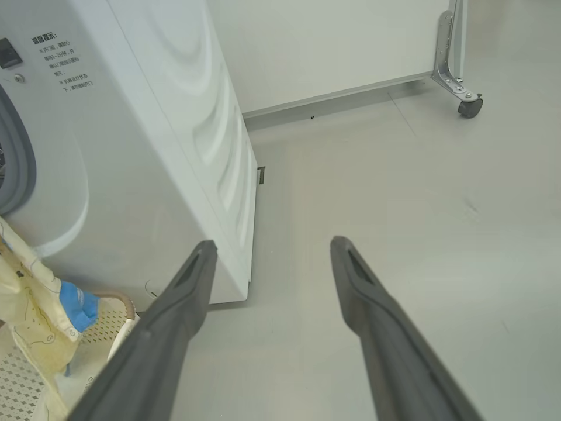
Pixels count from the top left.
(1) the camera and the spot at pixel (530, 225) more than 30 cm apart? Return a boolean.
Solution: true
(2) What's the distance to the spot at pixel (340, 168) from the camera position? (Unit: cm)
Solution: 76.5 cm
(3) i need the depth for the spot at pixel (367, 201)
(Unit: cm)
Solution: 66.4 cm
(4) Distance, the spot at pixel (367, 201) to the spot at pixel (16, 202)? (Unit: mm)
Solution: 623 mm
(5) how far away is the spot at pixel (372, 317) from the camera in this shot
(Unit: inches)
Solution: 3.2 in
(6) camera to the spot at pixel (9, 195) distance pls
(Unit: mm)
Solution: 354 mm
